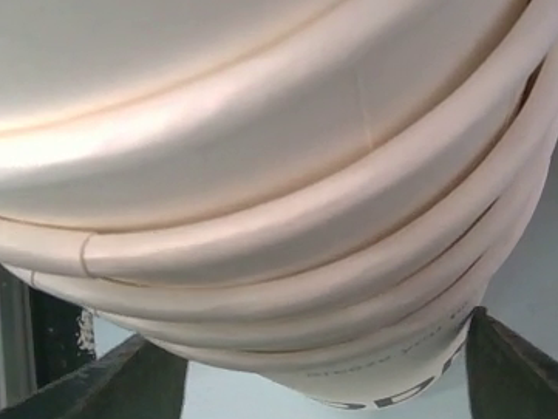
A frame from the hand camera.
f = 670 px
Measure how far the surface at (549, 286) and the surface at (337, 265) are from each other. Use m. Estimated: 0.158m.
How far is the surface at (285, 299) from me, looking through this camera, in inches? It's 2.8in away.
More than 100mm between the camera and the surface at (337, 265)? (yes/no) no
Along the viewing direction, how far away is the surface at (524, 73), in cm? It's roughly 6.4cm from the lens.
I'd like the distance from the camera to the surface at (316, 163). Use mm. The depth is 61mm.
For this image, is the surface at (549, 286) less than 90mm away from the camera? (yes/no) no
